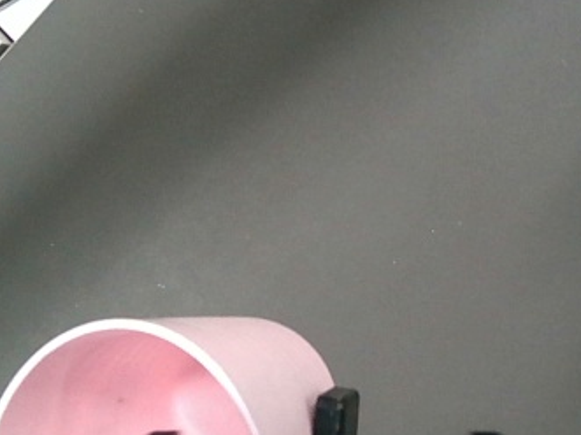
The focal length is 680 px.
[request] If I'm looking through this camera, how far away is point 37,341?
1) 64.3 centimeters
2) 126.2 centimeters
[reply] 1)
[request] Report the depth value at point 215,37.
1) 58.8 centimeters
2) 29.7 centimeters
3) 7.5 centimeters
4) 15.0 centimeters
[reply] 1)
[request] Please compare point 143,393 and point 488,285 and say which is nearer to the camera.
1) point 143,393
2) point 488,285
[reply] 1)
